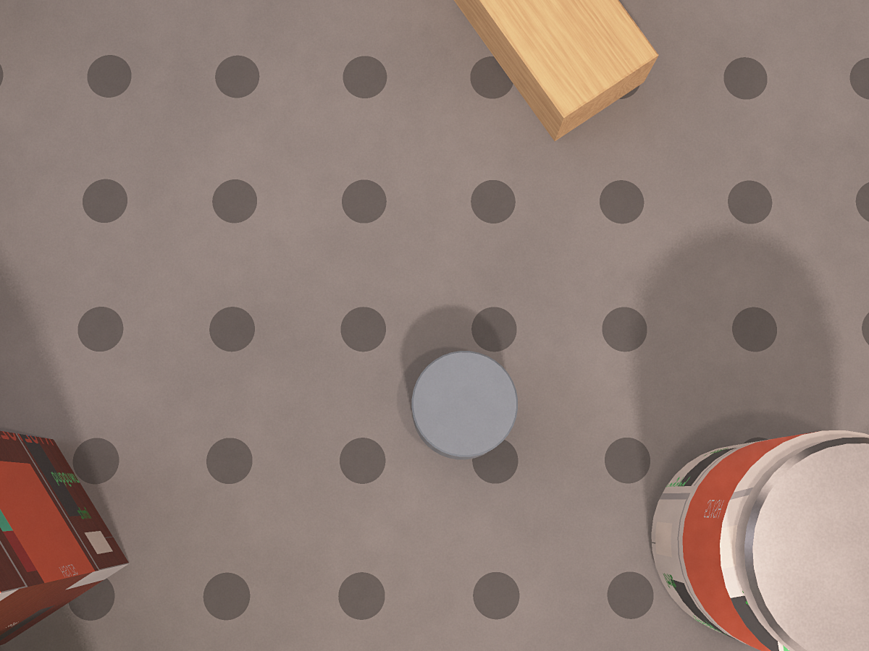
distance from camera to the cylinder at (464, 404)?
48.8 cm.
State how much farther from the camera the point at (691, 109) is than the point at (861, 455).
16.2 cm.
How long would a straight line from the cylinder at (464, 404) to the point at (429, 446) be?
3.2 cm.
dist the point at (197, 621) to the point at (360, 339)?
13.3 cm.
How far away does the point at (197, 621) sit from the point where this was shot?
51.2 cm.
